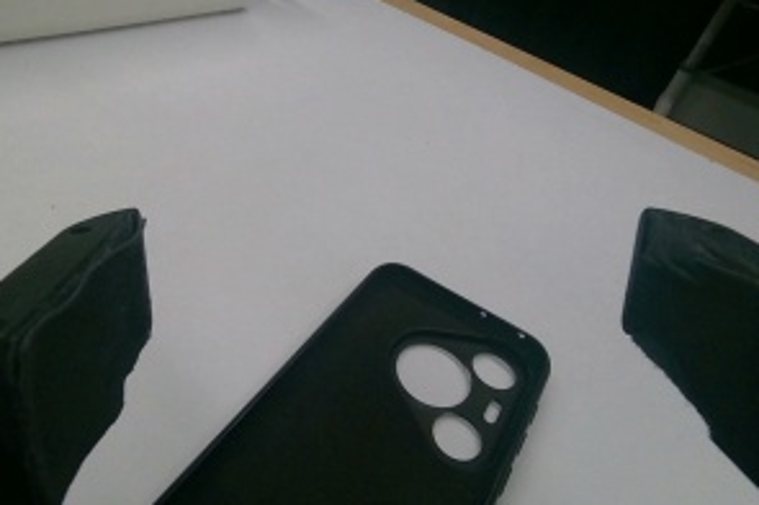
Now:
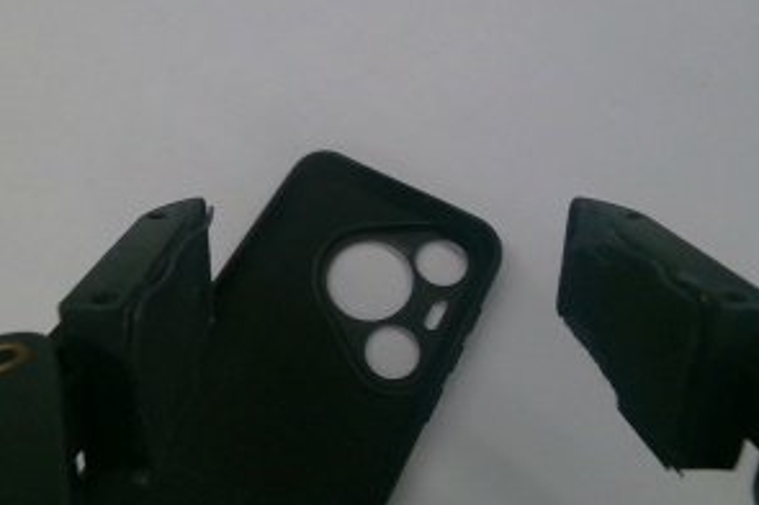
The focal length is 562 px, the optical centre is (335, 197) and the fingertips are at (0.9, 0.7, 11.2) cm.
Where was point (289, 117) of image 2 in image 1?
[360, 247]
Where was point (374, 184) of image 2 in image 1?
[438, 297]
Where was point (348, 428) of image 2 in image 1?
[423, 496]
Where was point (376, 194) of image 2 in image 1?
[438, 307]
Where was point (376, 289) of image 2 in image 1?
[439, 383]
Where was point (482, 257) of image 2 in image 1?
[531, 369]
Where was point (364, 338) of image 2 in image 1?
[431, 421]
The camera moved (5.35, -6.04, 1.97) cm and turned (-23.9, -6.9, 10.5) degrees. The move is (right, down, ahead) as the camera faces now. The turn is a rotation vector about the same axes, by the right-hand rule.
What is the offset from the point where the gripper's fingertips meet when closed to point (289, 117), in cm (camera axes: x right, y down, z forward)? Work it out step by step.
Match in image 1: (360, 247)
Lens distortion: small
Corrected for the turn = (360, 247) rotated by (23.9, 6.9, -10.5) degrees = (419, -7)
Disparity in x = 419 - 289 = 130 px
Pixels from centre = 419 - 335 = 84 px
Depth = (focal length * move right - pixels from centre * move ahead) / disparity = (562 * 5.35 - 84 * 1.97) / 130 = (3006.7 - 165.48) / 130 = 2841.22 / 130 = 21.9 cm
Right of the camera = (x - centre x) * depth / focal length = (289 - 335) * 21.9 / 562 = -1.8 cm
Down from the camera = (y - centre y) * depth / focal length = (117 - 197) * 21.9 / 562 = -3.1 cm
From the fingertips = (right, down, depth) - fingertips = (-1.8, -3.1, 21.9) - (0.9, 0.7, 11.2) = (-2.7, -3.8, 10.7) cm
Would the fingertips close on that exact spot? no
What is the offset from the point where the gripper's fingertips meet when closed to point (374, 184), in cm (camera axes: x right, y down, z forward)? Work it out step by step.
Match in image 1: (438, 297)
Lens distortion: small
Corrected for the turn = (438, 297) rotated by (23.9, 6.9, -10.5) degrees = (509, 31)
Disparity in y = 31 - 184 = -153 px
Pixels from centre = 31 - 197 = -166 px
Depth = (focal length * move down - pixels from centre * move ahead) / disparity = (562 * (-6.04) - (-166) * 1.97) / (-153) = (-3394.48 - (-327.02)) / (-153) = -3067.46 / (-153) = 20.0 cm
Right of the camera = (x - centre x) * depth / focal length = (374 - 335) * 20.0 / 562 = 1.4 cm
Down from the camera = (y - centre y) * depth / focal length = (184 - 197) * 20.0 / 562 = -0.5 cm
From the fingertips = (right, down, depth) - fingertips = (1.4, -0.5, 20.0) - (0.9, 0.7, 11.2) = (0.5, -1.2, 8.8) cm
Would the fingertips close on that exact spot? no
